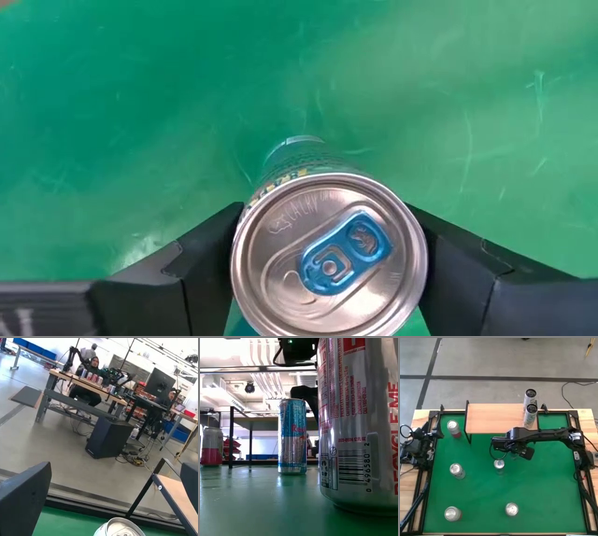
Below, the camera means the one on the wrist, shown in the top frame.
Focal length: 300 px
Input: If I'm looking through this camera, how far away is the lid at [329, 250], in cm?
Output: 8.1cm
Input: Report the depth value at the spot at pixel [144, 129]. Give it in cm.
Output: 21.7cm
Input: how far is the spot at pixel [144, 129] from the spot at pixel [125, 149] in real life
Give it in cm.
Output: 2.2cm
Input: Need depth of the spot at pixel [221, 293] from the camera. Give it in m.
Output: 0.082m
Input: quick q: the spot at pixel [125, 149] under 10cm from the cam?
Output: no
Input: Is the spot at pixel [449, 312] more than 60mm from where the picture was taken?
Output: yes
